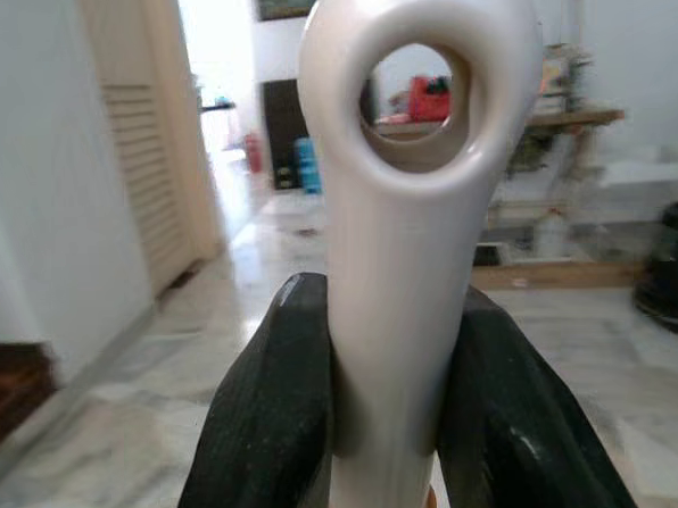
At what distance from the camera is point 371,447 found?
0.247ft

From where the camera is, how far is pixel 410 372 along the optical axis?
69 millimetres

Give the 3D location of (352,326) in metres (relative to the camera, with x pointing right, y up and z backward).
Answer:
(0.002, -0.010, -0.066)

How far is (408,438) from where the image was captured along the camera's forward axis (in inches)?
3.03

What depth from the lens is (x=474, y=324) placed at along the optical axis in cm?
7.5

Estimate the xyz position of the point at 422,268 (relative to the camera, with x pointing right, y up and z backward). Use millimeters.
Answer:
(11, -2, -61)

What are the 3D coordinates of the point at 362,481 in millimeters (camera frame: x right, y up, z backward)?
(4, -40, -81)

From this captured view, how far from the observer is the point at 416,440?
7.8cm

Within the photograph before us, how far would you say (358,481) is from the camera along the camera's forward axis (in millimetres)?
81

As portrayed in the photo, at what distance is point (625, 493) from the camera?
71 millimetres

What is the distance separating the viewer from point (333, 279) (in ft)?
0.220

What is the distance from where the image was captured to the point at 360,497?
0.084m
